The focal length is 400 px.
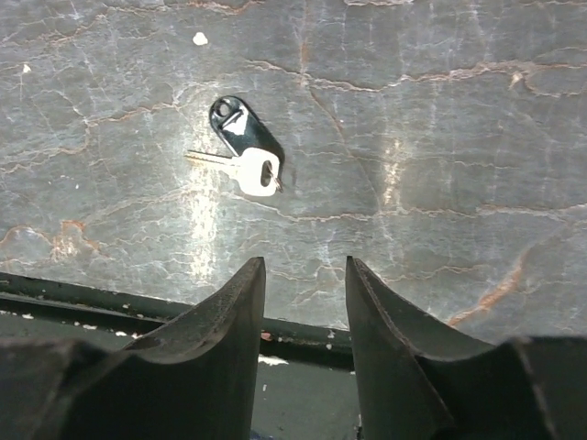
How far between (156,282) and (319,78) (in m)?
0.152

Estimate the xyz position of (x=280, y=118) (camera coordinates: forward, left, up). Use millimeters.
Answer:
(207, 7, 53)

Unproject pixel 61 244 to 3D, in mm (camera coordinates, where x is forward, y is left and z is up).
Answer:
(243, 139, -15)

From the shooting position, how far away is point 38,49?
21.4 cm

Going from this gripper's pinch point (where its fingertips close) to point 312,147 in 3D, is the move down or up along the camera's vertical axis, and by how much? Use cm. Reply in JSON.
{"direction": "up", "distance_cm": 5.6}

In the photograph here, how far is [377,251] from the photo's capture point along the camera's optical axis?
21.8 centimetres

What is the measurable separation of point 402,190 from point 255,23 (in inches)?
4.44

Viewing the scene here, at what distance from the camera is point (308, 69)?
19.9 centimetres

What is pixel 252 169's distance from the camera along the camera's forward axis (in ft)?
0.691

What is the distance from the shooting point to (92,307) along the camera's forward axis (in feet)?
0.838

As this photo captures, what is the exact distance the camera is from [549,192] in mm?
199

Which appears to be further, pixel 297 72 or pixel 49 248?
pixel 49 248

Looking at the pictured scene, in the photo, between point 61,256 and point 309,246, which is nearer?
point 309,246

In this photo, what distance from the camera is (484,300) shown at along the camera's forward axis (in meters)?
0.218

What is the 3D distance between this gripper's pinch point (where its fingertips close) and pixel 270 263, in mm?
82

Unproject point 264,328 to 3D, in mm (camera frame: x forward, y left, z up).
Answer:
(243, 17, -67)

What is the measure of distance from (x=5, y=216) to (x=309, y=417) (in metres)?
0.224

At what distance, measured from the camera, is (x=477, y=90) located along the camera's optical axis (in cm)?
19.1

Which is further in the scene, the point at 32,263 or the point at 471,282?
the point at 32,263

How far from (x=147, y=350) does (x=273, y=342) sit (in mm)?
184

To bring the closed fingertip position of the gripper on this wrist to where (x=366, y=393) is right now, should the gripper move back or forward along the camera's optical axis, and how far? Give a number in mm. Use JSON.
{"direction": "back", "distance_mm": 49}

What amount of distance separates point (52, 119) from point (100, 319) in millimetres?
124

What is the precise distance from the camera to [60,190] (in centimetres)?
23.4

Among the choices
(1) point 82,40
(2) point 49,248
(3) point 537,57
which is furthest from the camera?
(2) point 49,248

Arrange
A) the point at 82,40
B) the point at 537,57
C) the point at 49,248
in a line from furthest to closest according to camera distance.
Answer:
the point at 49,248 > the point at 82,40 > the point at 537,57

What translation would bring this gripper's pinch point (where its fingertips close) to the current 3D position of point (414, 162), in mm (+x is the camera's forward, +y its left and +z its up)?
(54, -59, 48)

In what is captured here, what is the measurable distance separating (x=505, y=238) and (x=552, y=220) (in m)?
0.025
